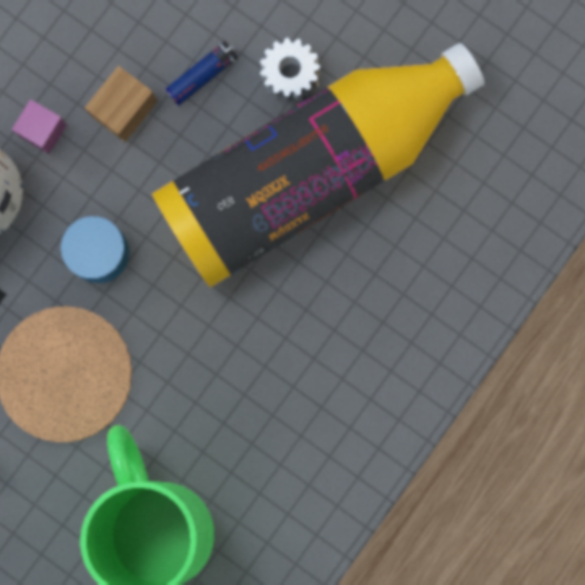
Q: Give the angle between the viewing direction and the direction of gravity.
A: 7°
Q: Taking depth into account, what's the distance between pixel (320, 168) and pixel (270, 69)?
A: 9.2 cm
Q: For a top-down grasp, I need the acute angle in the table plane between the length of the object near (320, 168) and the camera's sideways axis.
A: 31°
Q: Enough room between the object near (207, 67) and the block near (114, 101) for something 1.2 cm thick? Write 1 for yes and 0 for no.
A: 0
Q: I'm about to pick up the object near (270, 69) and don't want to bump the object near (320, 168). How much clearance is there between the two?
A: 1.1 cm
